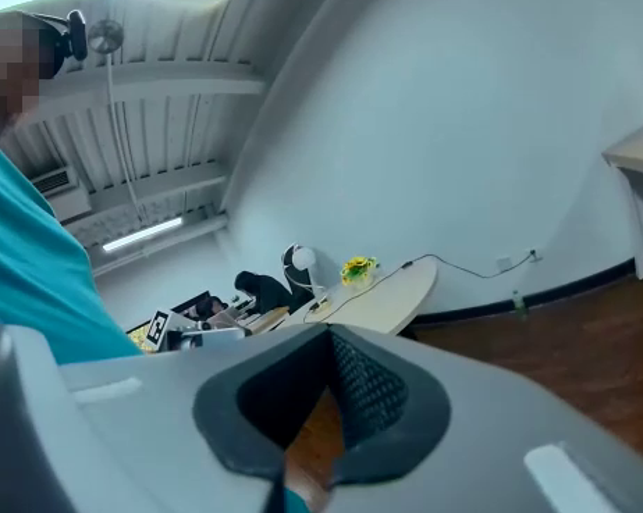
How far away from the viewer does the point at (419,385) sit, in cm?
~6.3 centimetres

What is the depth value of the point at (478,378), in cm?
~6.1 centimetres

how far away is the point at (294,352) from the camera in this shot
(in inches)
~3.5 inches

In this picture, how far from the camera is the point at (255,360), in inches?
~3.1 inches

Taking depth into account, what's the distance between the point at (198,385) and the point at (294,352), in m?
~0.040 metres

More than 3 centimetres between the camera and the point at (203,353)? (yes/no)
yes

